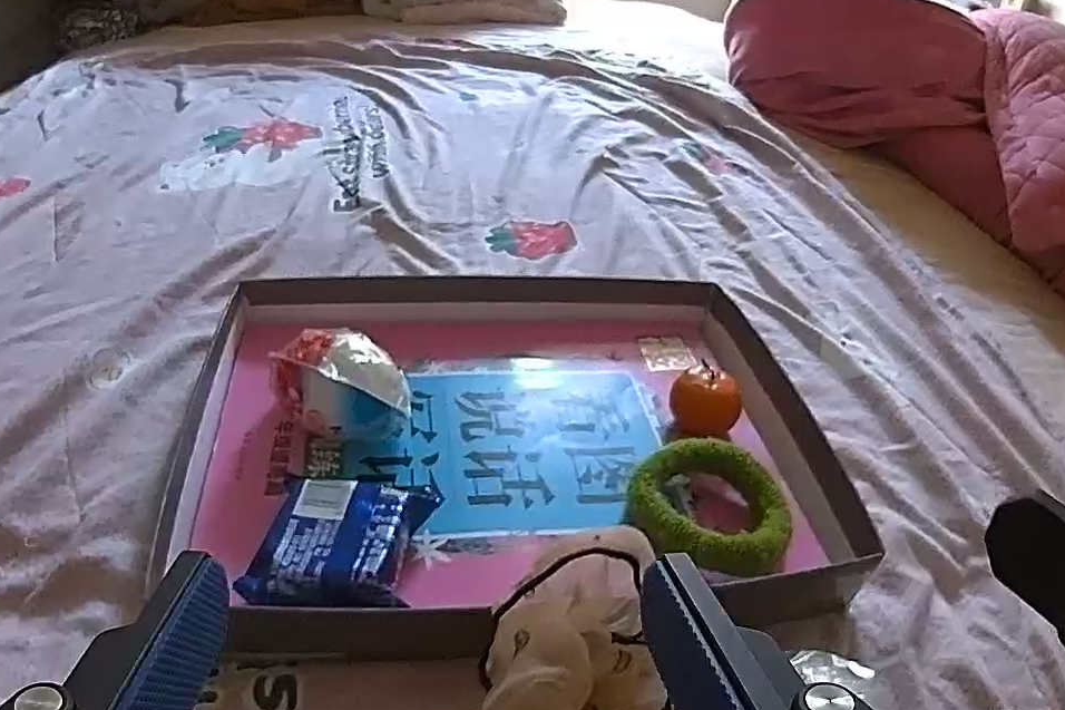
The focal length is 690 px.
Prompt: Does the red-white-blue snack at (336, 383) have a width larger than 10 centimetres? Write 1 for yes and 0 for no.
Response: 0

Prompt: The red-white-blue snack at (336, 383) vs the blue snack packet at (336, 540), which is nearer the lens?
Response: the blue snack packet

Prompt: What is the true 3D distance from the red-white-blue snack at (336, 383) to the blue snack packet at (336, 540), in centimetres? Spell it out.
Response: eight centimetres

